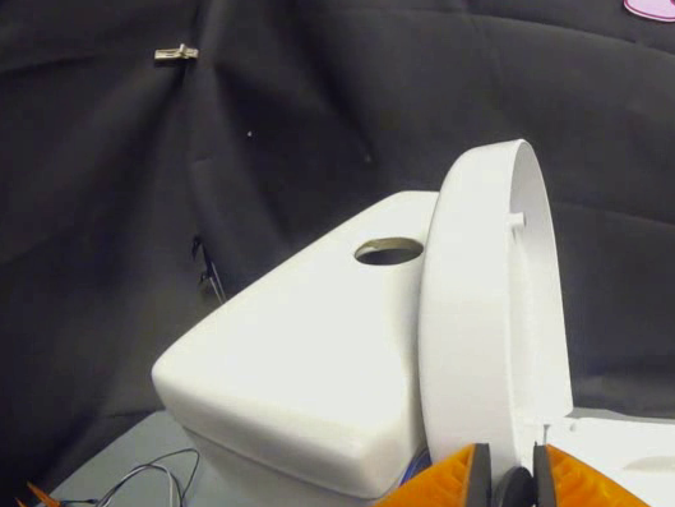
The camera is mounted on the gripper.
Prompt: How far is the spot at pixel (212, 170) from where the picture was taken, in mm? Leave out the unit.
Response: 1060

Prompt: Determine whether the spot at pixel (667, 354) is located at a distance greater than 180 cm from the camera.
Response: No

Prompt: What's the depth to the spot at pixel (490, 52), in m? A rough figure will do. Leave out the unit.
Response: 0.67

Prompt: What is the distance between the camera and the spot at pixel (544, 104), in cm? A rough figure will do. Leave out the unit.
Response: 66

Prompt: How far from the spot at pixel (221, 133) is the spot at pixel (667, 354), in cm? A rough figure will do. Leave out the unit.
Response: 129

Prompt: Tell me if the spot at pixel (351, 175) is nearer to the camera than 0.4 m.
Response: No

